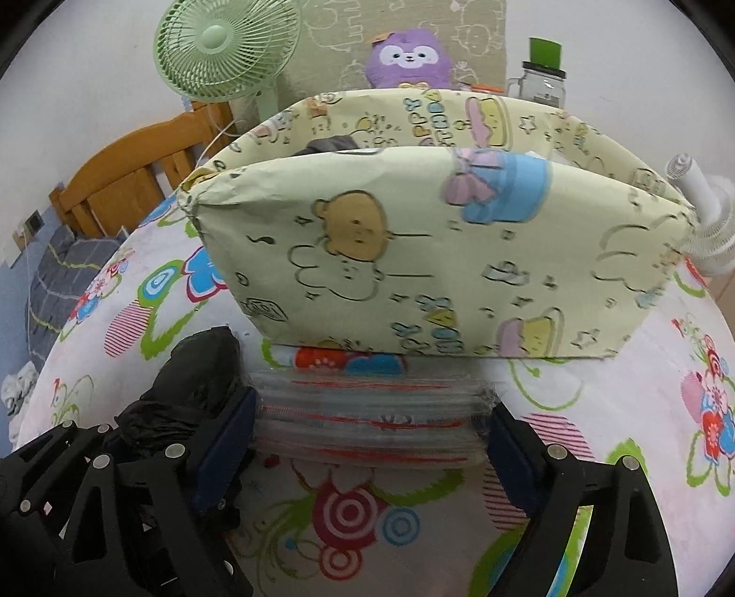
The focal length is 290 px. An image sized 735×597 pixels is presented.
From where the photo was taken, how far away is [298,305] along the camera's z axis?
10.9 centimetres

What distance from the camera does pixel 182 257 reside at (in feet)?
0.739

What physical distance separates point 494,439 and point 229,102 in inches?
27.46

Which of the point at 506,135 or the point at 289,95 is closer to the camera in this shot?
the point at 506,135

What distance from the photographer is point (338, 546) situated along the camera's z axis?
0.269 ft

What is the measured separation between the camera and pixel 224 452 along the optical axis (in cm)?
7.1

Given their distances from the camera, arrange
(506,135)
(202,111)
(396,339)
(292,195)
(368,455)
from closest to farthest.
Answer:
(292,195) < (368,455) < (396,339) < (506,135) < (202,111)

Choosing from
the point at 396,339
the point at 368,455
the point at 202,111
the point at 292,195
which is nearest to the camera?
the point at 292,195

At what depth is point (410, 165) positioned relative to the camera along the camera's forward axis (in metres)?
0.065

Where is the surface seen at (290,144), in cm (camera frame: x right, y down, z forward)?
(-4.4, -8.9, 14.6)

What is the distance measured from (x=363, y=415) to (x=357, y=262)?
53 mm

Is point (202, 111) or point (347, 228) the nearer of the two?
point (347, 228)

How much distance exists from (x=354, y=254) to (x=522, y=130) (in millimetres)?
178

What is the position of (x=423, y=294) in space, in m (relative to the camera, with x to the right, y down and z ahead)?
(0.019, -0.002, 0.098)

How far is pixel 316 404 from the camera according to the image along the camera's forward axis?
10.1 centimetres

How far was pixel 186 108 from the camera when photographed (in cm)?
45.7

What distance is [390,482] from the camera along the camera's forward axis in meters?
0.100

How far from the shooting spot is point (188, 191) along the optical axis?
7.4 centimetres

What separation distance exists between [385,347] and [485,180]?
85mm

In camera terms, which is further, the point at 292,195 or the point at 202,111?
the point at 202,111

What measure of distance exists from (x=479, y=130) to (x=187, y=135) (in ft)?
2.059

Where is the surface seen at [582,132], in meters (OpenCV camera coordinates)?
(0.137, -0.109, 0.124)

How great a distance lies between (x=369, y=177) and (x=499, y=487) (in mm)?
122
